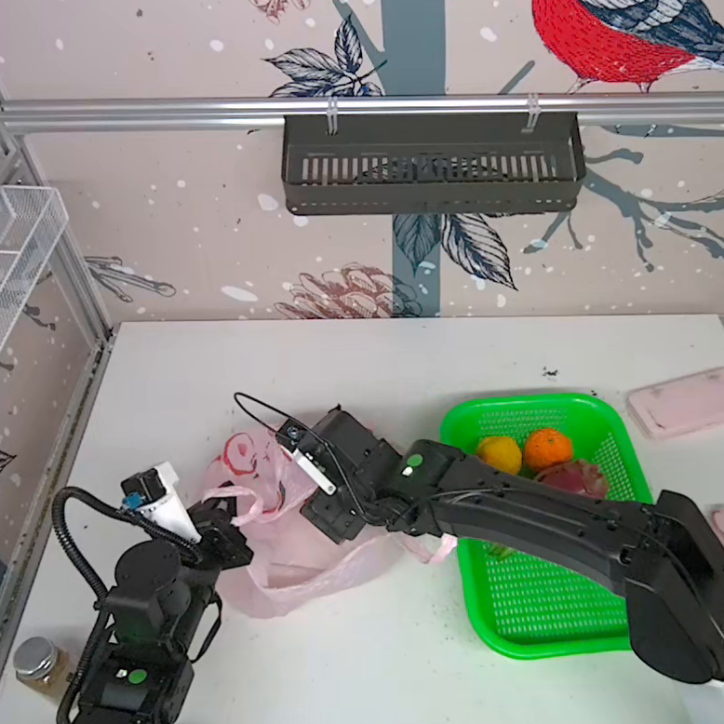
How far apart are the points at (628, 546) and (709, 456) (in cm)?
64.4
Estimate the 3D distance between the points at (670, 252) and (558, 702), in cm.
77.5
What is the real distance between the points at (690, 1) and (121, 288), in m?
1.005
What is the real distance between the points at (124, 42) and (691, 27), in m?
0.767
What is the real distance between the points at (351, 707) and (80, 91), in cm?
90.9
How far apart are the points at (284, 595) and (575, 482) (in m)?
0.419
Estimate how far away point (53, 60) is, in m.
0.922
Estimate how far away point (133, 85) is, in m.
0.956
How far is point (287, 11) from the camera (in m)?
0.895
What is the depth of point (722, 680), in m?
0.526
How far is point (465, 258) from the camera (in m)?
1.210
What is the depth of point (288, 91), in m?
0.979
